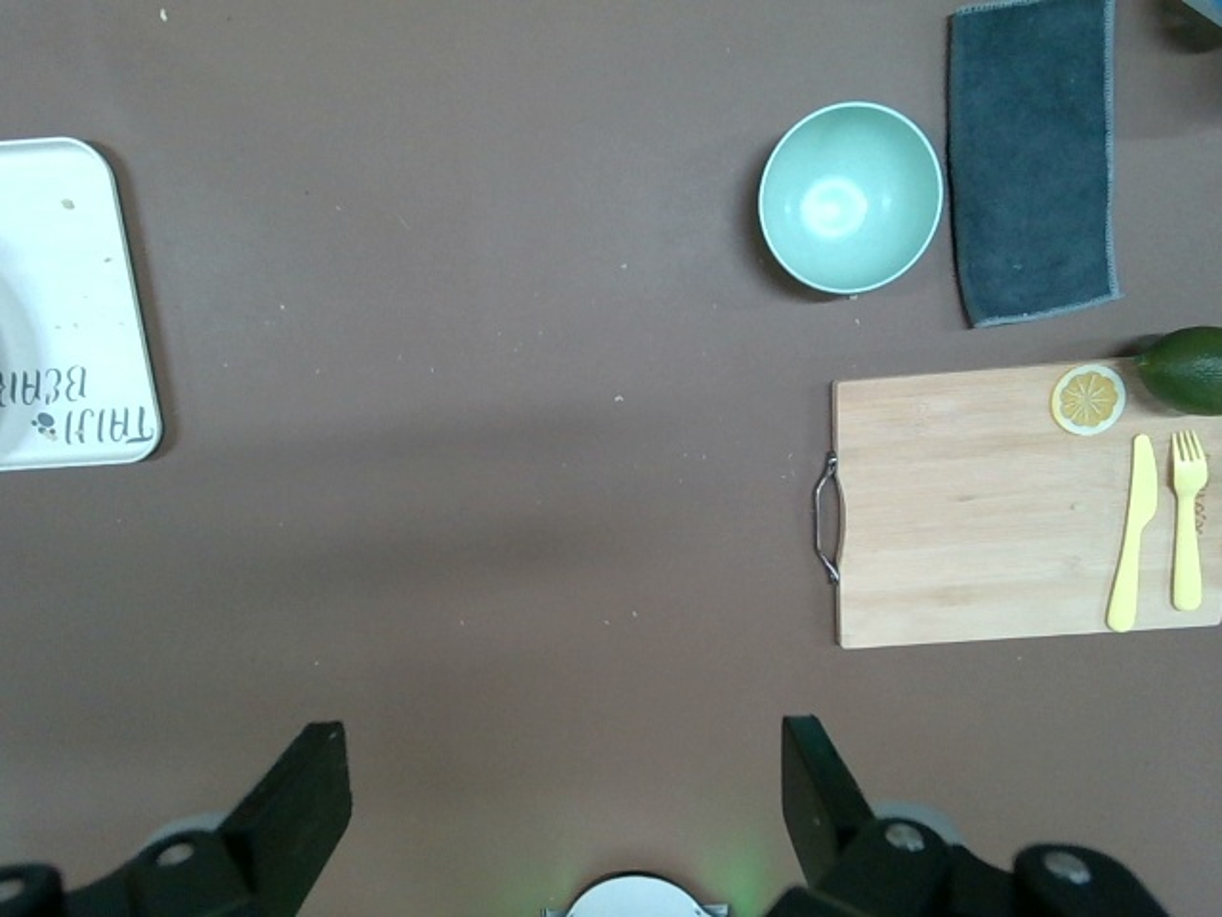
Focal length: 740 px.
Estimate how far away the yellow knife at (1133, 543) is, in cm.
64.1
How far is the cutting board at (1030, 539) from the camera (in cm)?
65.1
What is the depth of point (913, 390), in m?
0.604
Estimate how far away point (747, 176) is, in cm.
58.5
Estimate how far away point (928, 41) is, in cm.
56.2
